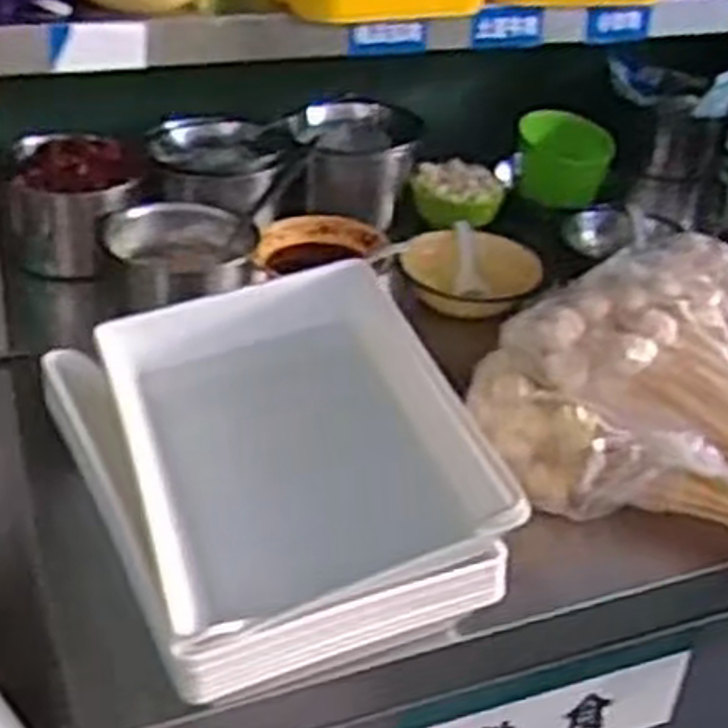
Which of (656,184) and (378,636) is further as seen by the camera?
(656,184)

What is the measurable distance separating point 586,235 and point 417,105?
311 mm

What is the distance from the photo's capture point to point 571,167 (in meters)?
1.486

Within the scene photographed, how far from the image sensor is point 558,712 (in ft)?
3.278

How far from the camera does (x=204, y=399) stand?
41.21 inches

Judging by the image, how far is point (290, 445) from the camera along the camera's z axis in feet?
3.480

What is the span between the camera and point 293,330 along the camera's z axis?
3.395 feet

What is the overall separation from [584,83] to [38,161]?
2.556 ft

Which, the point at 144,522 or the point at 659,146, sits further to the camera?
the point at 659,146

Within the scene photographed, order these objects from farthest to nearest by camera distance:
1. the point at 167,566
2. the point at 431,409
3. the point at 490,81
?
the point at 490,81, the point at 431,409, the point at 167,566

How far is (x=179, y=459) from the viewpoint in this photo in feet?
3.463

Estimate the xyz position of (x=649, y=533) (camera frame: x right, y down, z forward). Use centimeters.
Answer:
(24.9, 14.8, 101.5)

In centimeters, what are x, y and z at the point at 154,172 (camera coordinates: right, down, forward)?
(-24.4, -22.3, 137.1)

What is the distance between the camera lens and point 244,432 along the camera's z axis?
1057 mm

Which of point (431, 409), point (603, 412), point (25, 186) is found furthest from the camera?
point (25, 186)

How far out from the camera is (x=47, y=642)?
1.116m

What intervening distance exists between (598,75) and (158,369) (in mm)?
902

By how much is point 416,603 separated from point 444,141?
2.949ft

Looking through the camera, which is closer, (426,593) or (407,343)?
(426,593)

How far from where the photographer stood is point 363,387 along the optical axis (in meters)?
1.042

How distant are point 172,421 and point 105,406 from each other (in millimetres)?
154

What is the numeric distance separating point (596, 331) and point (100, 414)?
422mm

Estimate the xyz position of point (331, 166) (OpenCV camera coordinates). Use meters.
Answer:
(-0.039, -0.240, 1.423)
